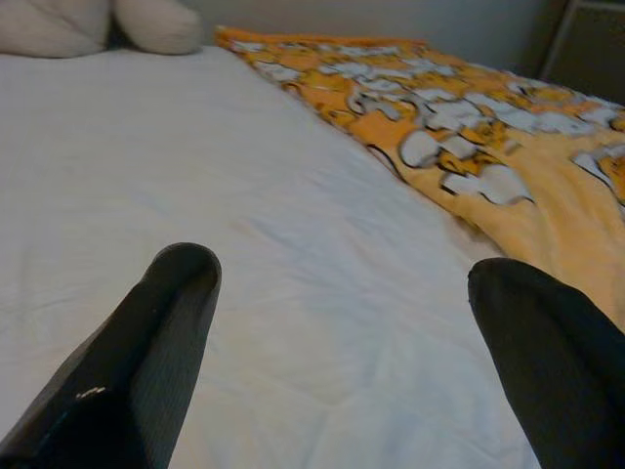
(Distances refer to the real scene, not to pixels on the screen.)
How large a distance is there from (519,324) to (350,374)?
8.42 inches

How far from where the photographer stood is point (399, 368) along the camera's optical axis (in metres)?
0.29

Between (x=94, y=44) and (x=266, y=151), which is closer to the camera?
(x=266, y=151)

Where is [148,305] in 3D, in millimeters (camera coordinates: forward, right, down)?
(71, -30, 13)

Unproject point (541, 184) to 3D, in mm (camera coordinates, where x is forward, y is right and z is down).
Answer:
(515, 293, -66)

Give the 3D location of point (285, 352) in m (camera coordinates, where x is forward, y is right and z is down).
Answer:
(0.287, -0.023, 0.085)

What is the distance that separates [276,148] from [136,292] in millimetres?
529

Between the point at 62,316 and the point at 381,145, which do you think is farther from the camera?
the point at 381,145

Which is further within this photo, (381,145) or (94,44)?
(94,44)

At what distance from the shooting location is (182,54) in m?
1.00

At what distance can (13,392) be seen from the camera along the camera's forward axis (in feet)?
0.78

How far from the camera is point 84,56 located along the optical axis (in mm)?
907

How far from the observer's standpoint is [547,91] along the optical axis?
3.309 ft

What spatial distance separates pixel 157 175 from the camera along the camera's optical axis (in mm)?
482

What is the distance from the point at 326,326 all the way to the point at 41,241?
0.27 m

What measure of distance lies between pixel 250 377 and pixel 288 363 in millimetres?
28

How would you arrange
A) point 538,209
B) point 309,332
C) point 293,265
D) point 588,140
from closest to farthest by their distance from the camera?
point 309,332, point 293,265, point 538,209, point 588,140

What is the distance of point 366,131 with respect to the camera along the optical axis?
2.110 ft

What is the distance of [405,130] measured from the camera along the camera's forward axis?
0.65 metres

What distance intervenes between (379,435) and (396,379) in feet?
0.14

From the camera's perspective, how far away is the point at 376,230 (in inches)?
16.90

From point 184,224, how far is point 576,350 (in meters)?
0.38

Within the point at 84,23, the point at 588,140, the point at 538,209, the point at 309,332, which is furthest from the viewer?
the point at 84,23
